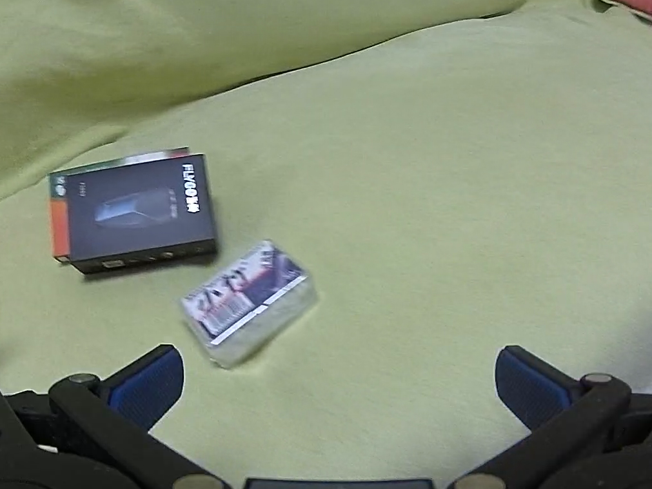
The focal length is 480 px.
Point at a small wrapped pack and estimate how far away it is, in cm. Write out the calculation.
Pixel: (249, 306)
Endpoints: (199, 338), (297, 265)
Span in pixels = √((297 − 199)² + (338 − 265)²) = 122 px
Actual span ≈ 8.0 cm
Depth = focal length × actual span / span in pixels = 480 × 8.0 / 122 = 31.5 cm
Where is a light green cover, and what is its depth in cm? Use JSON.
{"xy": [447, 180], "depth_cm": 40.3}
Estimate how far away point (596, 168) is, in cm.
38.3
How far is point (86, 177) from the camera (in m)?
0.364
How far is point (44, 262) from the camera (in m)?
0.404
